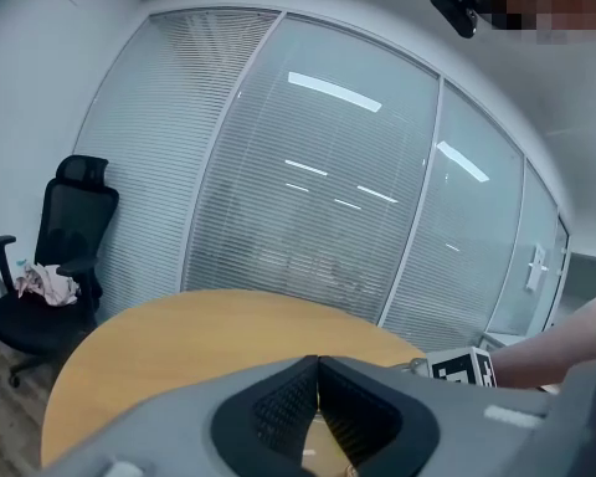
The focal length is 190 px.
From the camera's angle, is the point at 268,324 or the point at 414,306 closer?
the point at 268,324

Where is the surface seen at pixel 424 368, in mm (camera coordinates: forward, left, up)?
(170, -158, -160)

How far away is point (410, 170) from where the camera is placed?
0.910m

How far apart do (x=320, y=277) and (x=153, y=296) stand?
928 mm

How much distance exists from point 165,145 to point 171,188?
23.8 centimetres

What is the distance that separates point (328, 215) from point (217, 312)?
25.15 inches

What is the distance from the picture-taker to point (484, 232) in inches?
37.26

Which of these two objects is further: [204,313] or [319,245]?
[319,245]

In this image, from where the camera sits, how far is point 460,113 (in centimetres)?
91.1

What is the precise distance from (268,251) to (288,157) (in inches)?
18.27

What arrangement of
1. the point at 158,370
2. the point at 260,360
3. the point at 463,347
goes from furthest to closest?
1. the point at 463,347
2. the point at 260,360
3. the point at 158,370

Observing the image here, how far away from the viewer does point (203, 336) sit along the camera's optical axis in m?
0.387

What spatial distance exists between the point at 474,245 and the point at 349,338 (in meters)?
1.117

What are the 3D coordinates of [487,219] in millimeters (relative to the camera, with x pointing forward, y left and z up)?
(944, -1302, 183)

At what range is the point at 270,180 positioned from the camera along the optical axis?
887 millimetres

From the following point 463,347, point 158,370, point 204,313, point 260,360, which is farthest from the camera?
point 463,347

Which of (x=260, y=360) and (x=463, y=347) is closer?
(x=260, y=360)

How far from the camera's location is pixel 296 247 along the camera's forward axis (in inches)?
35.49

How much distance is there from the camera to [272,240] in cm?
89.7

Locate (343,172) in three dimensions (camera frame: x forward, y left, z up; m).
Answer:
(0.897, -0.218, 0.332)

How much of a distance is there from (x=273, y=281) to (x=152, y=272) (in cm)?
67.1

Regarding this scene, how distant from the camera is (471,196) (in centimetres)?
93.1

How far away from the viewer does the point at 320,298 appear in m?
0.914
